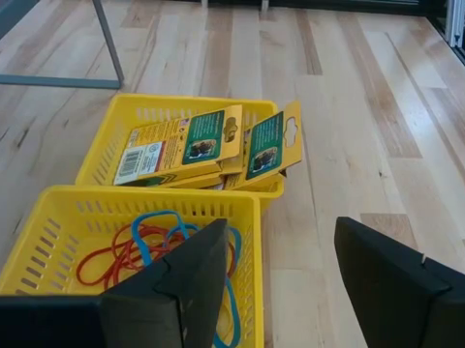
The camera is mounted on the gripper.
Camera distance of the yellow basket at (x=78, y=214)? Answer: 23.5 cm
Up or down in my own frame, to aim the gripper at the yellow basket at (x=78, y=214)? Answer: down
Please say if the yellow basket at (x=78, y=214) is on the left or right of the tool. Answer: left
